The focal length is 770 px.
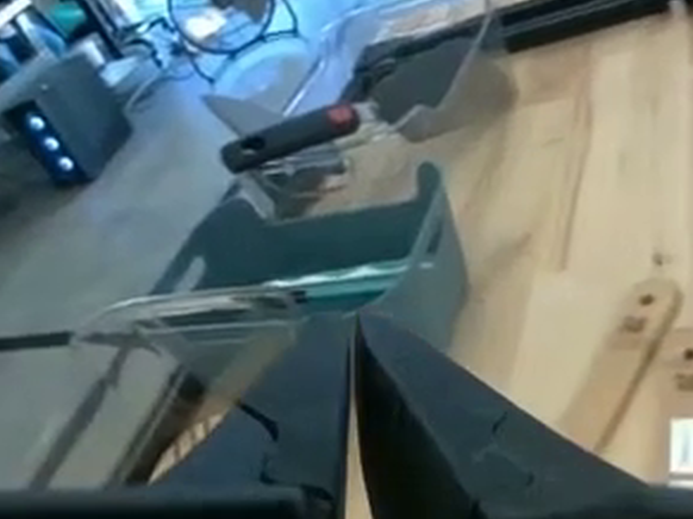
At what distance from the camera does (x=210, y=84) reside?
4031mm

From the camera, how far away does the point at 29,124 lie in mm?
3646

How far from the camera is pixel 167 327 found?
48.0cm

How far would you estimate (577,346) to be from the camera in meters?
0.44

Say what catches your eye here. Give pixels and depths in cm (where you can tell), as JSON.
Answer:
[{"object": "pale wooden handle", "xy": [632, 348], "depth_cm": 41.9}, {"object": "black-and-red handle", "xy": [291, 136], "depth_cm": 53.2}, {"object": "teal tub", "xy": [315, 263]}, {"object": "clear bin", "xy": [410, 34]}]

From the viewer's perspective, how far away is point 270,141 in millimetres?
523

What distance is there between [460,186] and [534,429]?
1.799 ft

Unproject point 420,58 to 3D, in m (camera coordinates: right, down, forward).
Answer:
(0.062, -0.171, 0.654)

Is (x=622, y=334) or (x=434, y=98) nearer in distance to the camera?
(x=622, y=334)

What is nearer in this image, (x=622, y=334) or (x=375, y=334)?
(x=375, y=334)

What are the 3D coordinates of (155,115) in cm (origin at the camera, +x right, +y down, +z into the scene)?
(-104.6, -78.9, 411.6)

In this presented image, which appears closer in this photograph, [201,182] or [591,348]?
[591,348]

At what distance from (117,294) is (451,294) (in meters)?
2.40

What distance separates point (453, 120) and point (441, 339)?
180 mm

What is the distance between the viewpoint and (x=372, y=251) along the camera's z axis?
0.56m

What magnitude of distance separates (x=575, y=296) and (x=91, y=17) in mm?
4722

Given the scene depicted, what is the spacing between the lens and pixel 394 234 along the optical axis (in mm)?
543

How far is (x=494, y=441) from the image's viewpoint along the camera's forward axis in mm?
70
